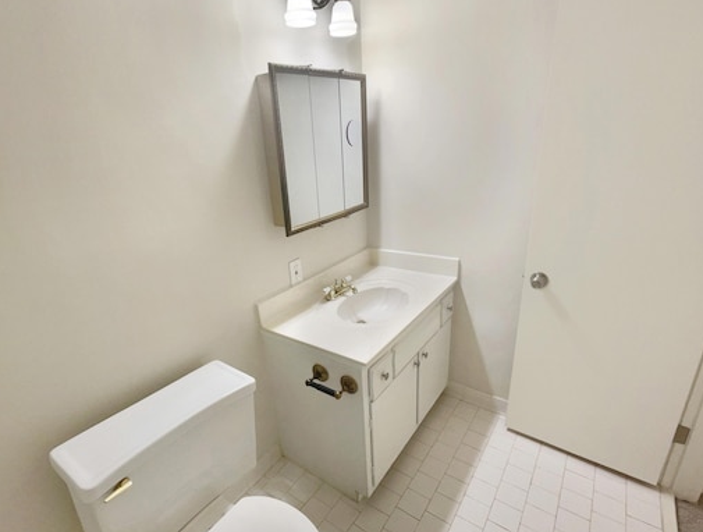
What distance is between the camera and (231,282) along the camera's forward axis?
1367 mm

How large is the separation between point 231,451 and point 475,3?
6.24ft

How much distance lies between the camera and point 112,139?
97 cm

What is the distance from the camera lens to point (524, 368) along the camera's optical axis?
1.76m

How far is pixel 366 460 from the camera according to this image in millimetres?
1402

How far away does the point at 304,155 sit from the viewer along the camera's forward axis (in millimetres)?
1477

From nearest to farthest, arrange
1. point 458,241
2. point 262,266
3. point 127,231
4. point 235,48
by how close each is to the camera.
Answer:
point 127,231
point 235,48
point 262,266
point 458,241

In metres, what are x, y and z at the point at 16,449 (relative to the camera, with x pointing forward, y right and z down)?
(0.87, -0.84, 0.46)

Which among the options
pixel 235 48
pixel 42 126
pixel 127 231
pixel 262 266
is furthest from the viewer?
pixel 262 266

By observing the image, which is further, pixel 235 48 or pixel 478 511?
pixel 478 511

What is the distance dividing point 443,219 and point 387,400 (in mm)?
934

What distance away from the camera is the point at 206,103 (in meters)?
1.19

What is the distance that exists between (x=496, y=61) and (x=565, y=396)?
4.80 ft

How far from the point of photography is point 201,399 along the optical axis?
106 centimetres

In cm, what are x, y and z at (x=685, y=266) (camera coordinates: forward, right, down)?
(133, 113, 1)

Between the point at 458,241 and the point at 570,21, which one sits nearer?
the point at 570,21

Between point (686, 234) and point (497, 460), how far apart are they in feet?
3.95

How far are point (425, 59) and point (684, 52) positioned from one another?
0.89 m

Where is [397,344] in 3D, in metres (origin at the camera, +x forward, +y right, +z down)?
(1.43, 0.17, 0.31)

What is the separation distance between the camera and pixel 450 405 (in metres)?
2.12

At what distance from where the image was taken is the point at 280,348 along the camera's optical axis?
1490mm

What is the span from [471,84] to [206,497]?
6.06ft

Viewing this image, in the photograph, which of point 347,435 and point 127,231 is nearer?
point 127,231
